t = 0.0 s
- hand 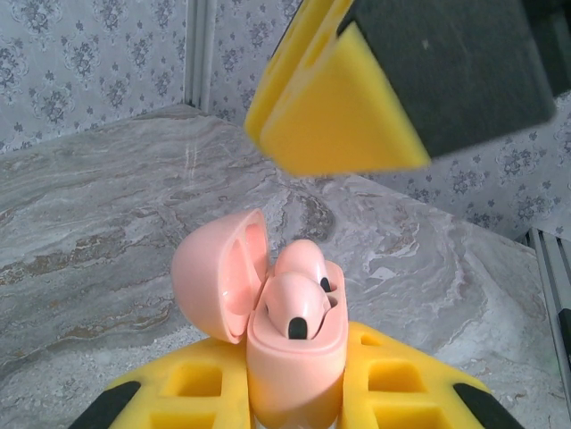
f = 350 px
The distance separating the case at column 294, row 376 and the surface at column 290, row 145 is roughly 4.6 cm.
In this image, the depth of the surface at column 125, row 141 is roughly 55.6 cm.
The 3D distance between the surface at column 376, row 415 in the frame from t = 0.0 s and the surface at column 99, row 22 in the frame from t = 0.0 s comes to 65.5 cm.
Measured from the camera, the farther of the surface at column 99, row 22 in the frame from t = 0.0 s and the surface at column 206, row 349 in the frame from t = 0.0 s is the surface at column 99, row 22 in the frame from t = 0.0 s.
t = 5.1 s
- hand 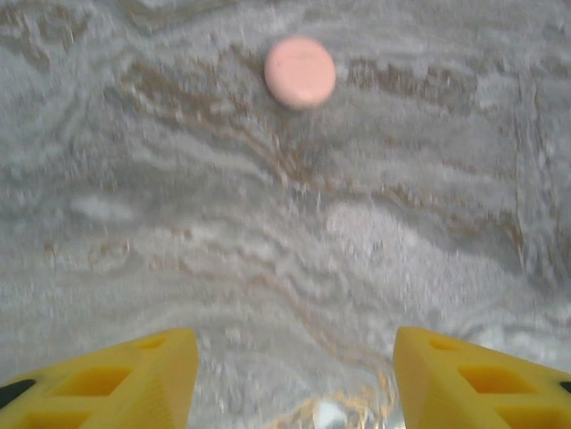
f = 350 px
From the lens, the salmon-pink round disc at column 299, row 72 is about 22.9 cm away.
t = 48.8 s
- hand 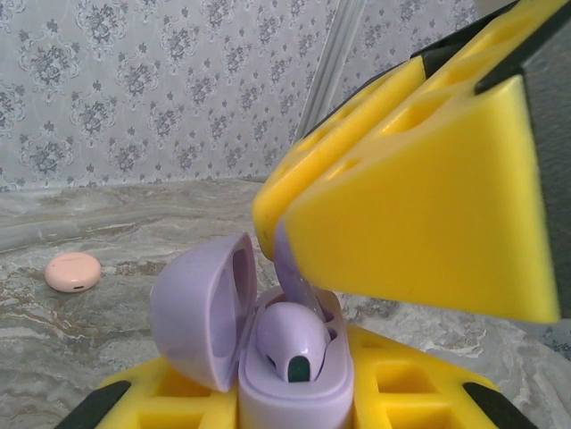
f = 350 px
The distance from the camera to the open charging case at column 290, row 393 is 5.2 cm.
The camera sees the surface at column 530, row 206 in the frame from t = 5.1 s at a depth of 28.6 cm.
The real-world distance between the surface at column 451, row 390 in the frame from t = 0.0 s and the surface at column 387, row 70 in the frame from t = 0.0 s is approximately 5.7 cm.
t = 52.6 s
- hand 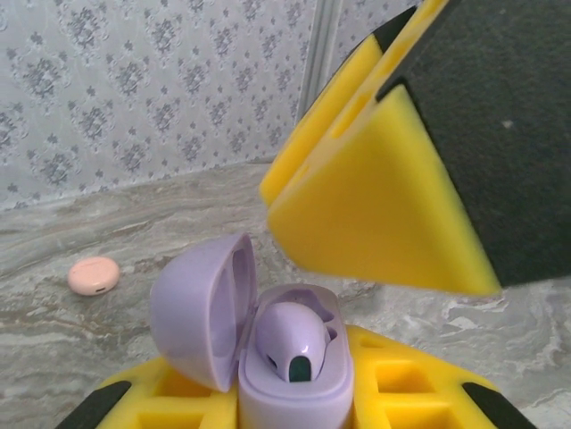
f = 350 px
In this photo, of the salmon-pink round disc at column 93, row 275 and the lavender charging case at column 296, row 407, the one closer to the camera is the lavender charging case.
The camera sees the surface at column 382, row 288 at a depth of 45.3 cm.
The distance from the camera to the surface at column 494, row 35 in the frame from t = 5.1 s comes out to 31.5 cm.
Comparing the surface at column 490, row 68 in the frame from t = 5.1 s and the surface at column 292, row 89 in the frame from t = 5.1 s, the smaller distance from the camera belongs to the surface at column 292, row 89 in the frame from t = 5.1 s.
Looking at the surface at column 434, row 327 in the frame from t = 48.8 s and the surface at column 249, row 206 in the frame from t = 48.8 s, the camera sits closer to the surface at column 434, row 327 in the frame from t = 48.8 s.
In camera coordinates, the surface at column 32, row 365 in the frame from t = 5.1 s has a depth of 17.8 cm.
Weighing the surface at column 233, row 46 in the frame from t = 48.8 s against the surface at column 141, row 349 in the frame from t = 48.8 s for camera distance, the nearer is the surface at column 141, row 349 in the frame from t = 48.8 s.
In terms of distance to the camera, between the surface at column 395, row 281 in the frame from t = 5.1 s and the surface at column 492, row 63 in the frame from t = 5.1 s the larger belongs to the surface at column 492, row 63 in the frame from t = 5.1 s.
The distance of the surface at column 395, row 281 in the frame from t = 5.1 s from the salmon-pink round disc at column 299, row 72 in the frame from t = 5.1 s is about 15.5 cm.
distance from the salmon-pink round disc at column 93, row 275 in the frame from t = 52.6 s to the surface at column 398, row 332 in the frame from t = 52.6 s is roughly 33.2 cm
